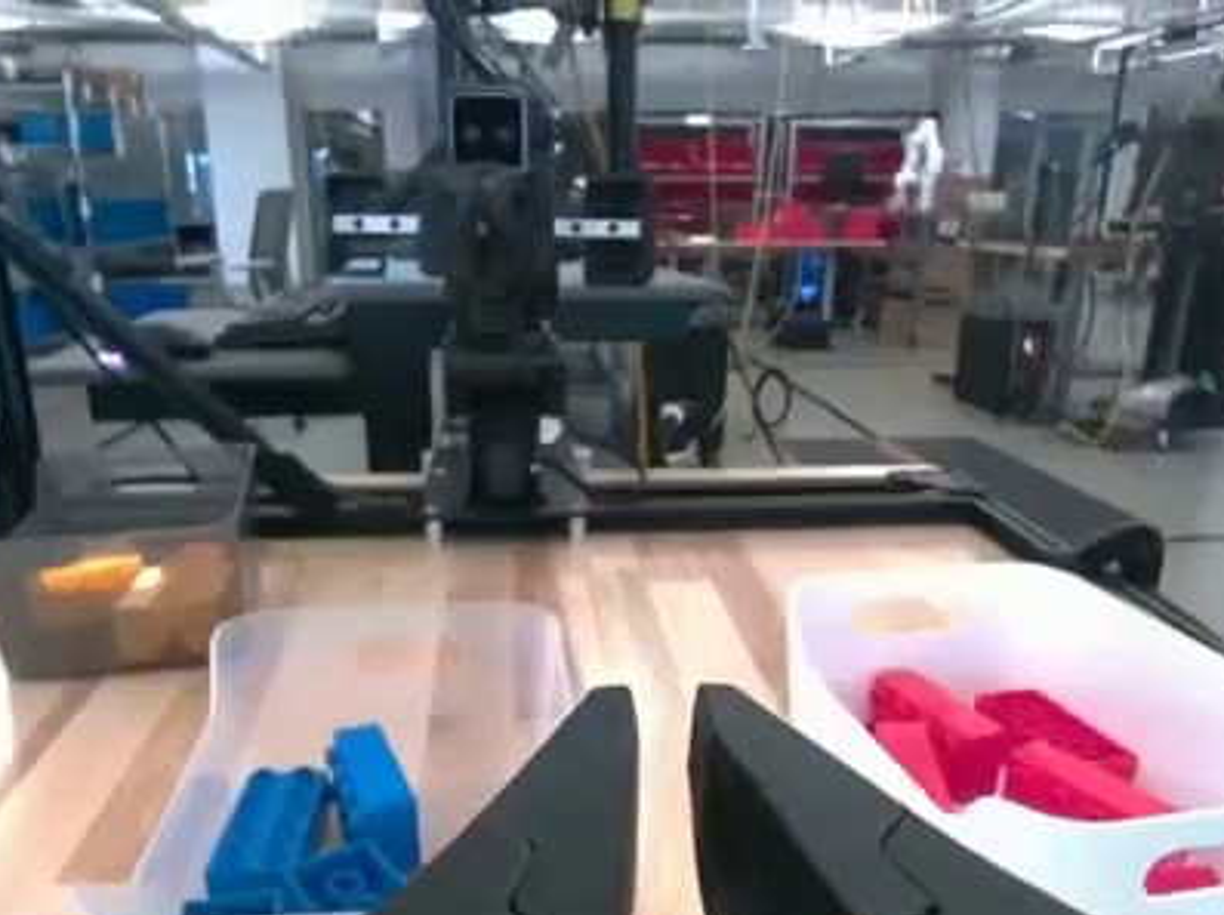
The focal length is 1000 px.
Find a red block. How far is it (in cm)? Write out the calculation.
Location: (1025, 710)
Edge pixels: (993, 694), (1137, 771)
Apparent size = √((1137 − 993)² + (771 − 694)²) = 163 px
Physical size ≈ 6.7 cm
Depth = focal length × physical size / apparent size = 1000 × 6.7 / 163 = 41.1 cm
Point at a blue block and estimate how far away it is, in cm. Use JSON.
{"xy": [374, 787], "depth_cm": 36.6}
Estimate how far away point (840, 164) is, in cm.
456.8
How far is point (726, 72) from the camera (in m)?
4.460
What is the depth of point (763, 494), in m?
0.823
